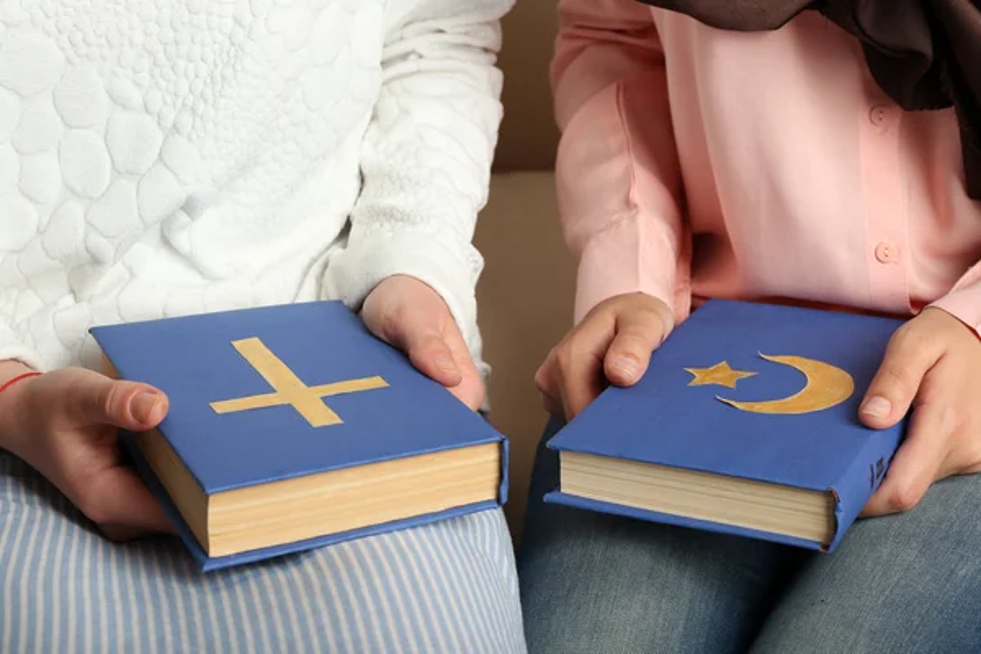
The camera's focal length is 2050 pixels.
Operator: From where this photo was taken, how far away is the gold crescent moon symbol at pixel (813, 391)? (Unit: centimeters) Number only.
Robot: 105.9
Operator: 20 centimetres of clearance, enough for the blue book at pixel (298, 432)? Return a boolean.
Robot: True
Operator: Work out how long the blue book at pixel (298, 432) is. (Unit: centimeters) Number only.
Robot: 19.2
